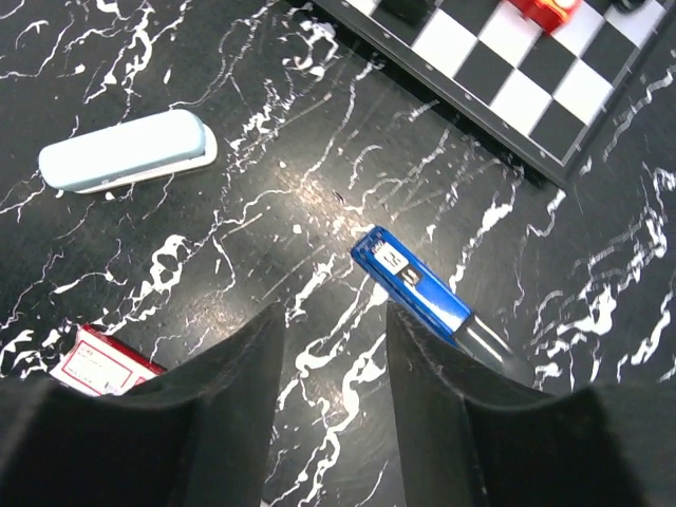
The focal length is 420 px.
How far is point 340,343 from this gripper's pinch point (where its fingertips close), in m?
0.177

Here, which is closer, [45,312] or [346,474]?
[45,312]

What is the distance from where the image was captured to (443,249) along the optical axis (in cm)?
32.5

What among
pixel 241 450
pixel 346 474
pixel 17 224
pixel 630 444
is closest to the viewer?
pixel 630 444

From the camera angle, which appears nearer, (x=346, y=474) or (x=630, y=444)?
(x=630, y=444)

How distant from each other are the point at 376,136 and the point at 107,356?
0.253 meters

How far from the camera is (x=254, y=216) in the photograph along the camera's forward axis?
30.8 centimetres

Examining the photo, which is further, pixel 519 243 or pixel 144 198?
pixel 519 243

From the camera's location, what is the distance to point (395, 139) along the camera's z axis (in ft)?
1.036

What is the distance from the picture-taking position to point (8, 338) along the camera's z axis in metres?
0.294

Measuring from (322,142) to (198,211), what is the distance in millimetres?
105

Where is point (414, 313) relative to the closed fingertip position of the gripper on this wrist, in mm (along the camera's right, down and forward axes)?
(56, 20, 149)

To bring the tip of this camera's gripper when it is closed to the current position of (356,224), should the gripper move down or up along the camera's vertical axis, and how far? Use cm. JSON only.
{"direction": "up", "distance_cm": 4.5}

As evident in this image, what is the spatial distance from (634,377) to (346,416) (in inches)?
9.76

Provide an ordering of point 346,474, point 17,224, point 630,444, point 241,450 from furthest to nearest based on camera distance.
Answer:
point 346,474 > point 17,224 > point 241,450 > point 630,444

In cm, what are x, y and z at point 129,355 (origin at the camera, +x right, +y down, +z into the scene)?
(-15.0, 7.0, 29.5)

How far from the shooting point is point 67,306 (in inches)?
11.68

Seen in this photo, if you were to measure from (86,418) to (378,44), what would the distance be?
304 millimetres

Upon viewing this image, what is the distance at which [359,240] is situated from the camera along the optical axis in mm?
317

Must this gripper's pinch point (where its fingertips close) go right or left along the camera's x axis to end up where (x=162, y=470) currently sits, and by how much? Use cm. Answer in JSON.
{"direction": "left", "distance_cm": 2.2}

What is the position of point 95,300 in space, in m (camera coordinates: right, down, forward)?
(-0.177, 0.031, 0.299)

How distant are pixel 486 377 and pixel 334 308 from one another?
239mm

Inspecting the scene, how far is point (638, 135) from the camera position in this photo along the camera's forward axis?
337 mm

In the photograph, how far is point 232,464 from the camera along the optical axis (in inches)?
2.96

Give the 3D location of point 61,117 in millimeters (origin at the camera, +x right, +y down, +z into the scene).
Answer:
(-195, -99, 289)

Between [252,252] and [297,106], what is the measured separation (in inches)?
4.48

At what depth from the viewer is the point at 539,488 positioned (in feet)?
0.141
